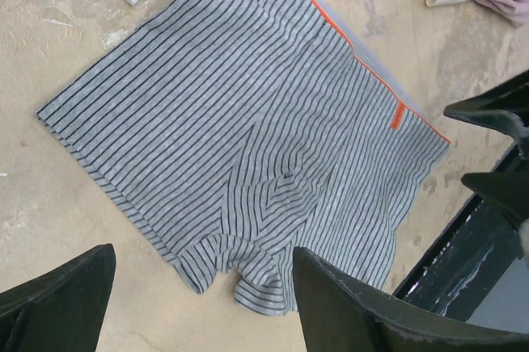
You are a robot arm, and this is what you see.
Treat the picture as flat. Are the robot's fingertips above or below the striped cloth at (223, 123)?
below

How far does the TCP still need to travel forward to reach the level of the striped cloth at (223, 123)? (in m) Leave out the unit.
0.162

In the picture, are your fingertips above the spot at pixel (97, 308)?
yes

